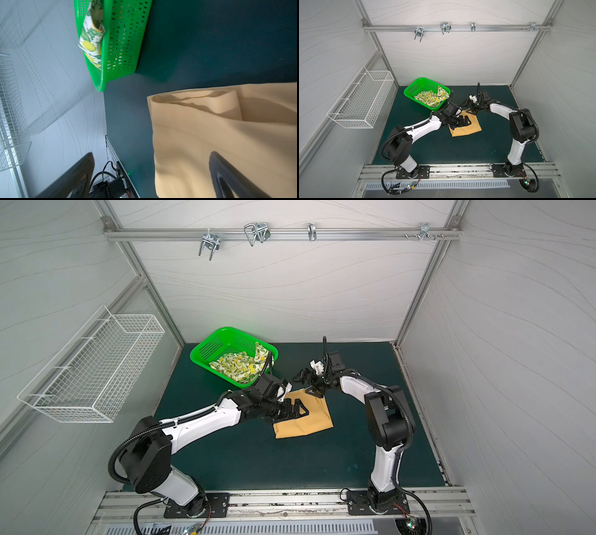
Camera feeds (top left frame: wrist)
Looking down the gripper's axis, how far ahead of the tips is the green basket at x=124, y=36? 18.0 centimeters
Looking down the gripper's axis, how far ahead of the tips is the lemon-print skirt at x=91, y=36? 12.0 centimeters
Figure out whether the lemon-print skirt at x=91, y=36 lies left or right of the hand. left
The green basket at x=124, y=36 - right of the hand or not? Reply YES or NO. NO
